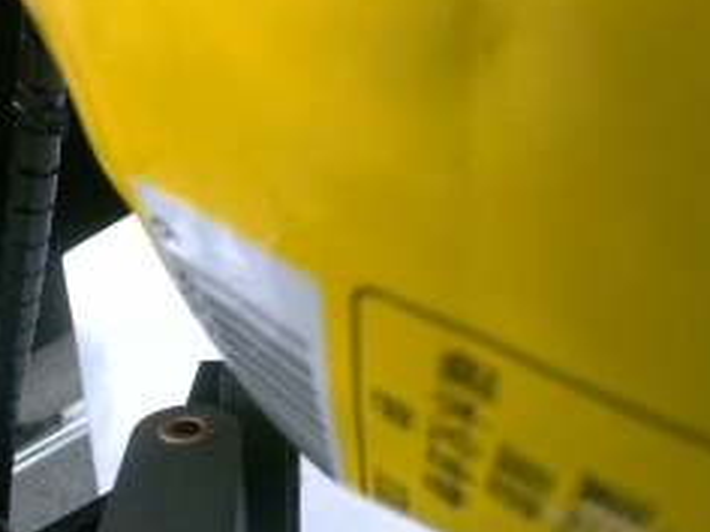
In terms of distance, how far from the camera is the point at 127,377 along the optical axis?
0.300 m

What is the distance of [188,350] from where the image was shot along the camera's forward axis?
0.298 m

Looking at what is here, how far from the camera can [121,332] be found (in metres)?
0.324

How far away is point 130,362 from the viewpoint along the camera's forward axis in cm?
30.6

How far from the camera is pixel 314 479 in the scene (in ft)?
0.750

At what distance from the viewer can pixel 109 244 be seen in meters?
0.384

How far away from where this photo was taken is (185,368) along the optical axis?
0.291 metres

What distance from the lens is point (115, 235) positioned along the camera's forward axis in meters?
0.388

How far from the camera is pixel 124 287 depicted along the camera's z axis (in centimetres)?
34.9
